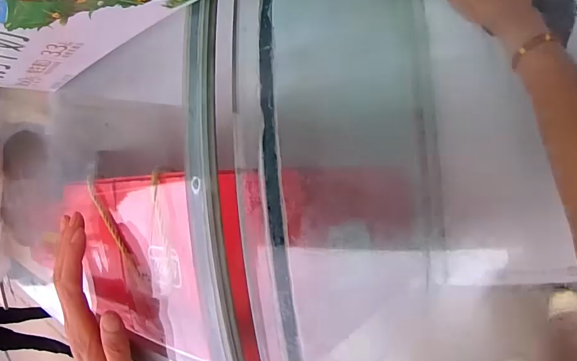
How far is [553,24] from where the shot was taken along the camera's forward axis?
311 millimetres

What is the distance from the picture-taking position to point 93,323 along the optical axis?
0.776ft

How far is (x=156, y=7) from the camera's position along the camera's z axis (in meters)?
0.19

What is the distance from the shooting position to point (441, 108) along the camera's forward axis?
0.40 m

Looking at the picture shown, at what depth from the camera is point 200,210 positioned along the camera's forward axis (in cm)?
18.9
